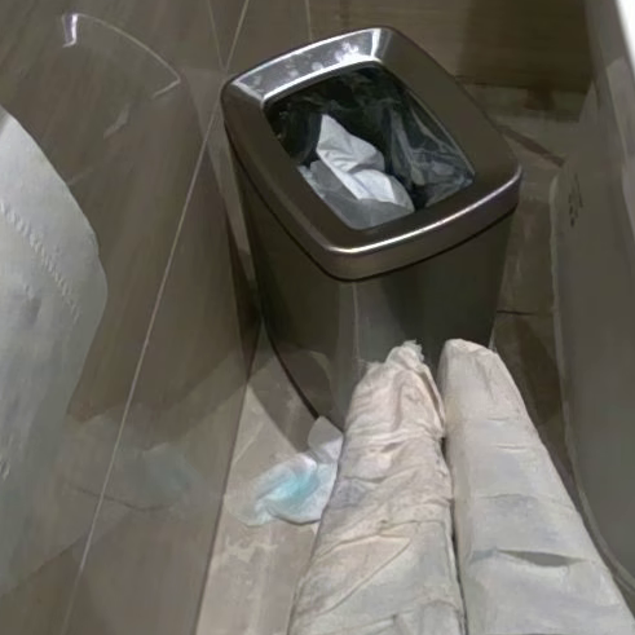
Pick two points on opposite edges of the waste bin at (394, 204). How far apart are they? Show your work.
Physical size ≈ 23.0 cm
Opposite edges: (255, 264), (511, 156)
Apparent size = √((511 − 255)² + (264 − 156)²) = 278 px
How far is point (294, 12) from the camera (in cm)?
92.2
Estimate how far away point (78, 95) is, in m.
0.449
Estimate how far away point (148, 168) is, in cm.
56.0
